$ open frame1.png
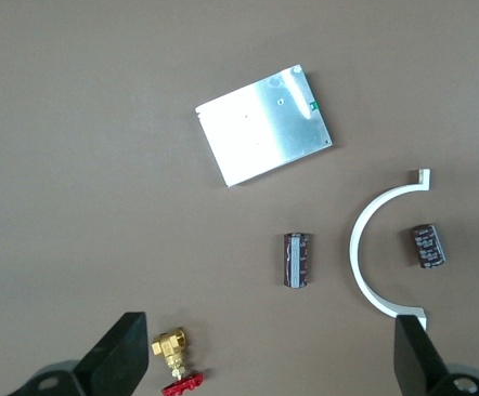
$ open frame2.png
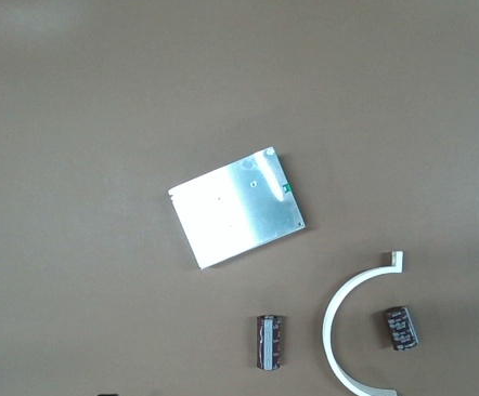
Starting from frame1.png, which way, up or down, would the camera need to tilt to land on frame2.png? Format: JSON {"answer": "up"}
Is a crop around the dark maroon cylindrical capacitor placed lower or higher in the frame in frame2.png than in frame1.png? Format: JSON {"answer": "lower"}
